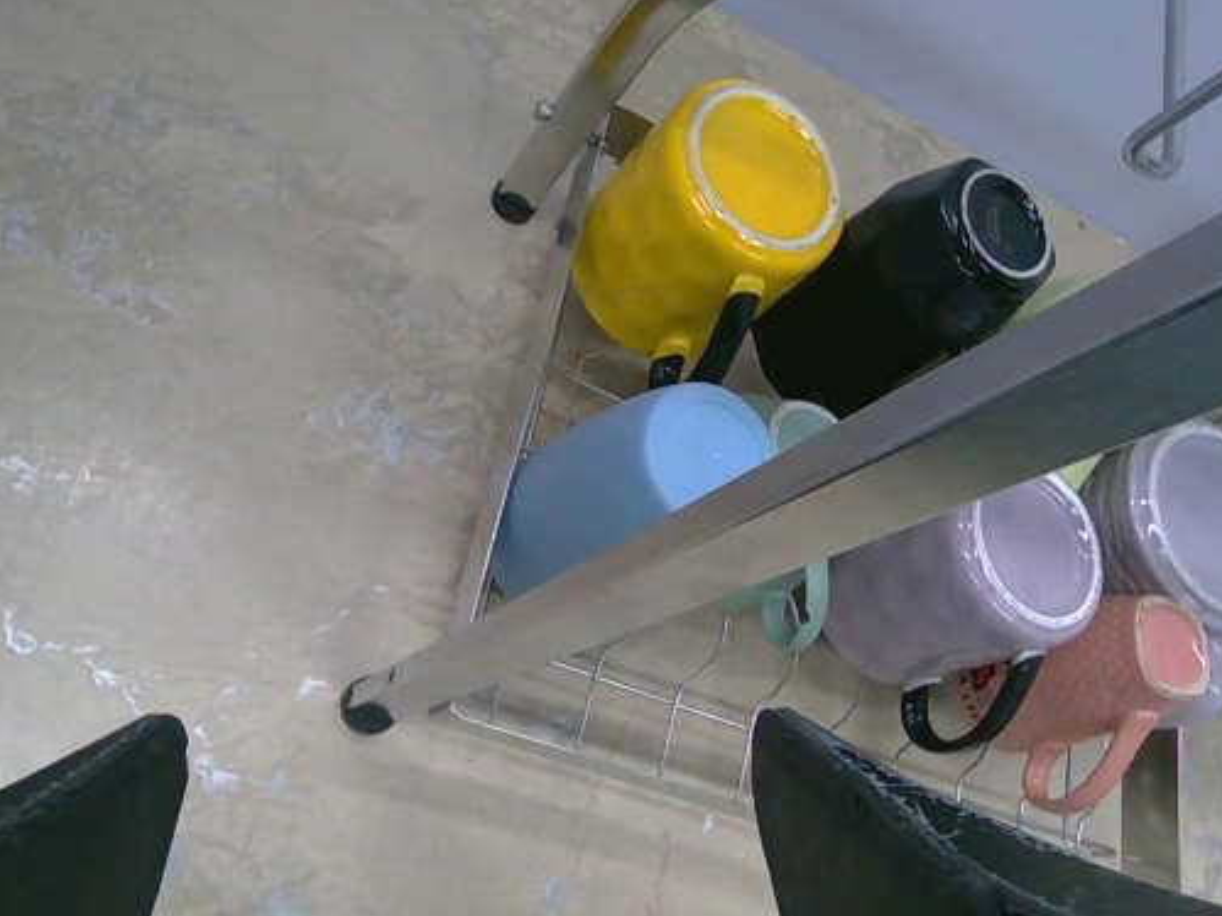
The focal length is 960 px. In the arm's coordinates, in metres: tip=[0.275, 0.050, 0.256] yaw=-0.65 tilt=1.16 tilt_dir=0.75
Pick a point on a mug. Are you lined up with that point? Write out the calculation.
Mug: pixel (716, 214)
Going straight down, the gripper lands at: (253, 811)
Gap right in the picture ~ 0.131 m
Gap up in the picture ~ 0.209 m
Picture right, in the arm's axes = (cos(yaw), sin(yaw)) = (cos(-0.65), sin(-0.65)) = (0.796, -0.605)
Picture up, in the arm's axes = (-sin(yaw), cos(yaw)) = (0.605, 0.796)
Move = gap right * picture right + gap up * picture up = 0.131 * (0.796, -0.605) + 0.209 * (0.605, 0.796) = (0.231, 0.087) m
Goal = tip + move = (0.275, 0.050) + (0.231, 0.087) = (0.506, 0.137) m
Length of the move = sqrt(0.231**2 + 0.087**2) = 0.247 m
Lined up (within 0.02 m)? 0.247 >= 0.02, so no
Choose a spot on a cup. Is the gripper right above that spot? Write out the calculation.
Cup: pixel (993, 581)
Going straight down, the gripper lands at: (253, 811)
Gap right in the picture ~ 0.249 m
Gap up in the picture ~ 0.082 m
Picture right, in the arm's axes = (cos(yaw), sin(yaw)) = (cos(-0.65), sin(-0.65)) = (0.796, -0.605)
Picture up, in the arm's axes = (-sin(yaw), cos(yaw)) = (0.605, 0.796)
Move = gap right * picture right + gap up * picture up = 0.249 * (0.796, -0.605) + 0.082 * (0.605, 0.796) = (0.248, -0.085) m
Goal = tip + move = (0.275, 0.050) + (0.248, -0.085) = (0.523, -0.035) m
Length of the move = sqrt(0.248**2 + (-0.085)**2) = 0.262 m
Lined up (within 0.02 m)? 0.262 >= 0.02, so no
